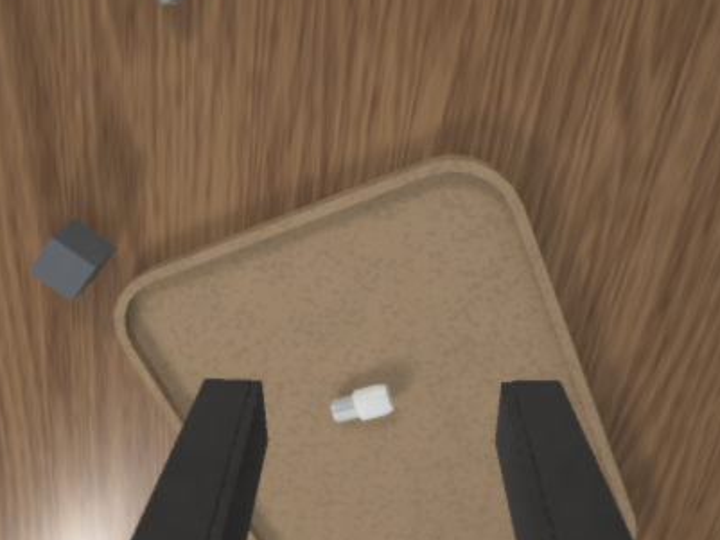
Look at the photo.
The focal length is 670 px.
Report the depth value at the cube at [72, 259].
a) 14 inches
b) 9 inches
a
Can you measure the spot at [187, 72] to the plug at [363, 404]?
a) 12 inches
b) 8 inches
c) 5 inches
d) 3 inches
b
What's the camera's distance to the plug at [363, 404]?
a) 30 inches
b) 15 inches
b
